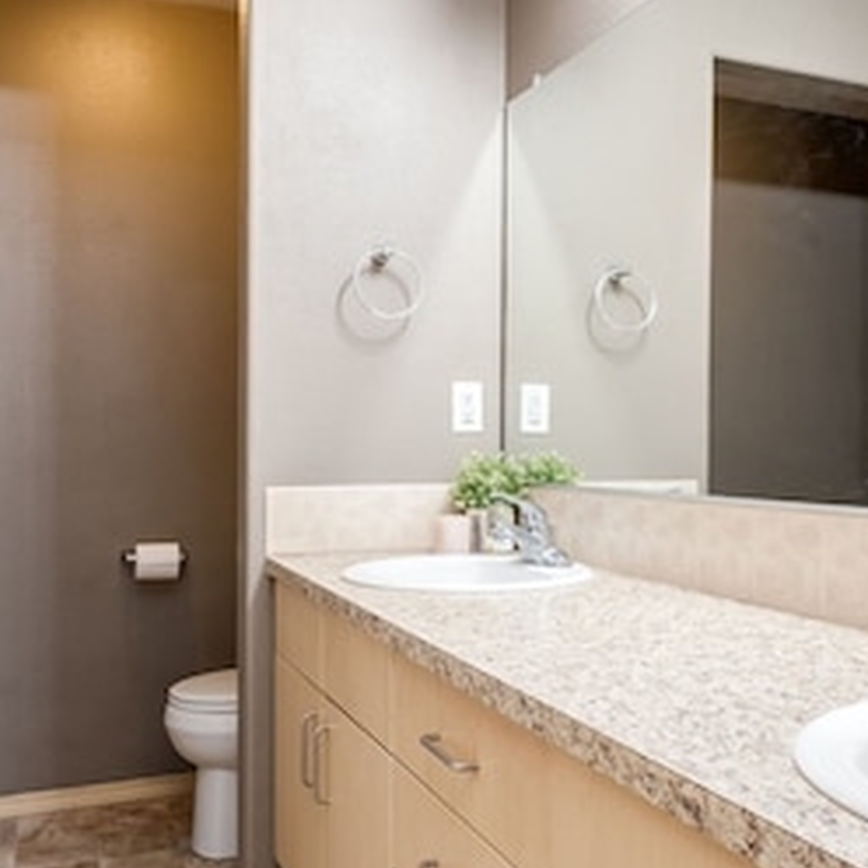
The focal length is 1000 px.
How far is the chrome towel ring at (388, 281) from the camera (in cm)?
223.6
